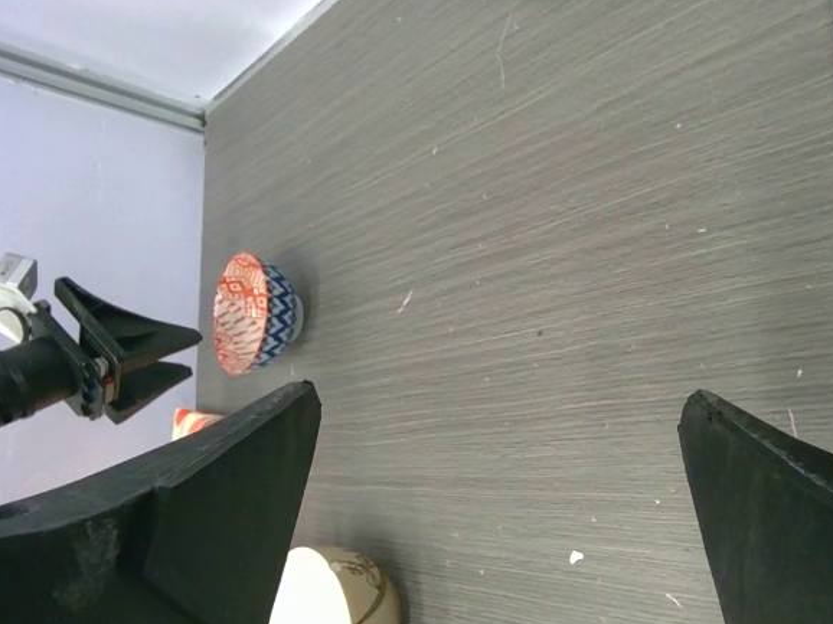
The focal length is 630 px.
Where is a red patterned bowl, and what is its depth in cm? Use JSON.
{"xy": [258, 309], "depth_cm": 55.6}
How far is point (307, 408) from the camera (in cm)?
14.4
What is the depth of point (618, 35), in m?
0.384
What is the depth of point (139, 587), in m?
0.078
